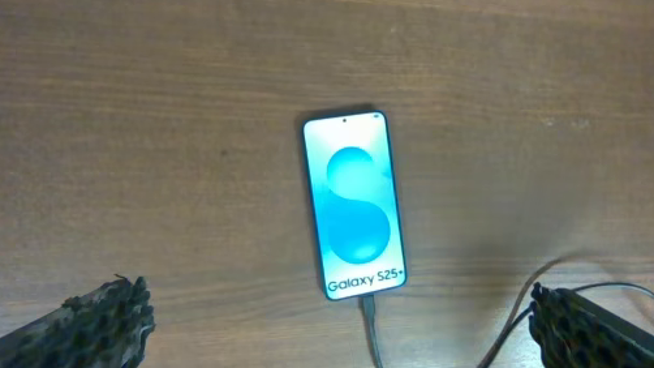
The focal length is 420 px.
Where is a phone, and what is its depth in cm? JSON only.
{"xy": [344, 138], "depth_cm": 36.3}
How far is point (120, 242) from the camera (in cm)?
33.2
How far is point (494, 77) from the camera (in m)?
0.406
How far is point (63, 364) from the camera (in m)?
0.069
